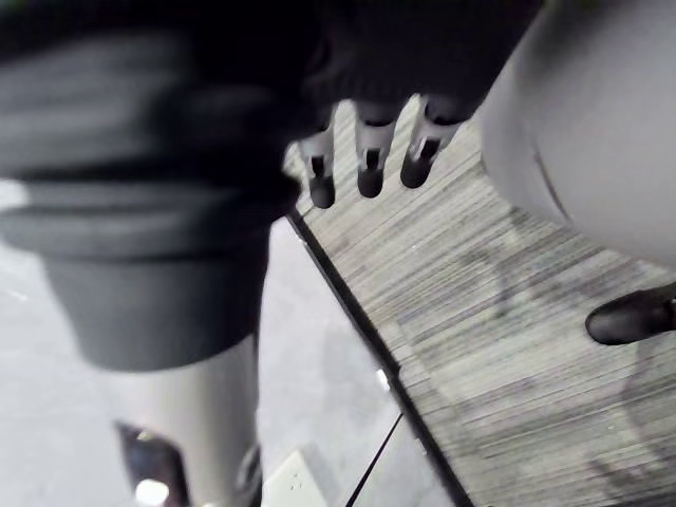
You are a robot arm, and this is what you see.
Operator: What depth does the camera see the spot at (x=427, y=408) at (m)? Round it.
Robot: 0.68 m
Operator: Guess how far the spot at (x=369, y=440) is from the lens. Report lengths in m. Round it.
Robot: 0.62 m
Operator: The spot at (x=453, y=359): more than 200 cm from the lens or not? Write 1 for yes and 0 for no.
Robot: 0
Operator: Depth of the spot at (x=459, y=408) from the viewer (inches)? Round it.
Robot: 25 in
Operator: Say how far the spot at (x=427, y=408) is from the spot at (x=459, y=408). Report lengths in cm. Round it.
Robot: 7 cm
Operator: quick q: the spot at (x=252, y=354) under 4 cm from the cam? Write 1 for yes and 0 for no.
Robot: 0
